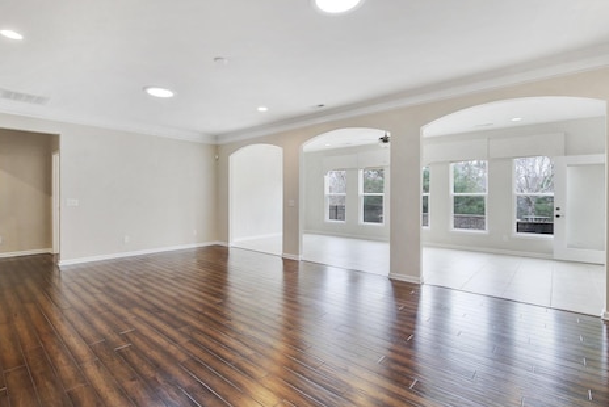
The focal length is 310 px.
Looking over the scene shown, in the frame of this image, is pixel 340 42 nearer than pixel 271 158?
Yes

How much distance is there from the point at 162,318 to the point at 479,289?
400cm

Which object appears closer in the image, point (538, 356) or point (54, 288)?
point (538, 356)

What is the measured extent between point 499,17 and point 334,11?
54.5 inches

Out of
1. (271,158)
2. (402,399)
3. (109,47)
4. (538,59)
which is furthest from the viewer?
(271,158)

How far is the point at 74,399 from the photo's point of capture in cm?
178

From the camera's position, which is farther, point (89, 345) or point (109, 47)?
point (109, 47)

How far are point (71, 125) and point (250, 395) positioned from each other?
578 cm

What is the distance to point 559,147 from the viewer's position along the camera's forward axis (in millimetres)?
6445

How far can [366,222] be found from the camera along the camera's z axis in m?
9.28

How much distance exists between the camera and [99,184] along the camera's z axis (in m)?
5.68

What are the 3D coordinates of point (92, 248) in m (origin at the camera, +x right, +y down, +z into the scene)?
(-4.03, 0.86, 5.61)

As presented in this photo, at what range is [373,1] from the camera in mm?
2401

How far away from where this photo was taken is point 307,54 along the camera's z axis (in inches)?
129

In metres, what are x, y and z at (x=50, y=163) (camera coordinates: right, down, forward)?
(-5.44, -0.85, 6.27)

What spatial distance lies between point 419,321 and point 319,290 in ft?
4.36

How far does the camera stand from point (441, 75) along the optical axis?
395 centimetres

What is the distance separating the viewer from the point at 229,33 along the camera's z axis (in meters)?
2.78

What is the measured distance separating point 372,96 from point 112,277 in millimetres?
4771

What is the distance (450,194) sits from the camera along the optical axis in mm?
7868

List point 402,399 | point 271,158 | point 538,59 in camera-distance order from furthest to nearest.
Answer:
point 271,158 → point 538,59 → point 402,399

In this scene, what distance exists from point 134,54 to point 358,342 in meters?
3.57

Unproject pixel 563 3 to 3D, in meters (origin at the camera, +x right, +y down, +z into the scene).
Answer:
(1.96, -1.53, 2.54)
